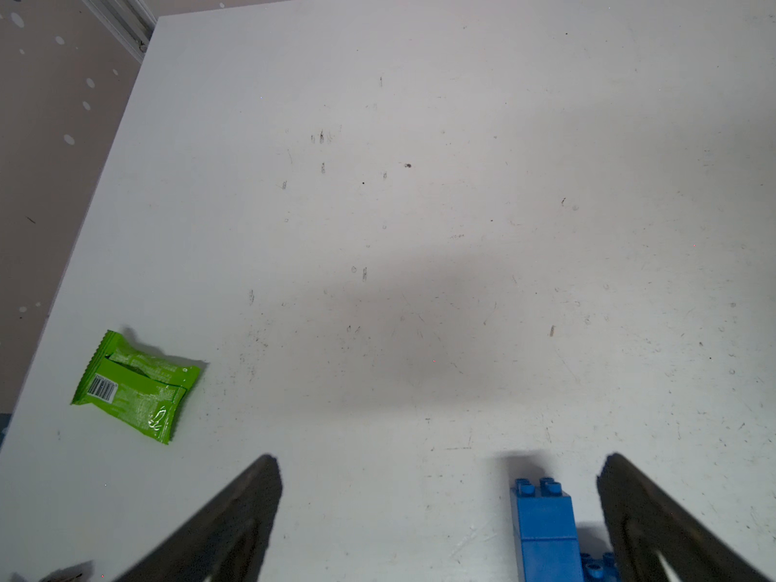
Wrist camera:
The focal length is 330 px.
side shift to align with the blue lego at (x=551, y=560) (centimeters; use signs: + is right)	+6.2
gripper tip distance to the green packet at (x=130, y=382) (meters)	0.275
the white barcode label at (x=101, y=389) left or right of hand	left
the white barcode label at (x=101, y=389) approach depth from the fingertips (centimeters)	12.4
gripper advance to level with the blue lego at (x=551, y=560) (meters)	0.033
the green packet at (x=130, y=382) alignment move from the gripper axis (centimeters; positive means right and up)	-23.0, -8.4
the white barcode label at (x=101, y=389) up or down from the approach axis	down
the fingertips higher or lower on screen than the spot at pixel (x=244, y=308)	lower
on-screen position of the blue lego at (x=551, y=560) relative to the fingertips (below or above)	below
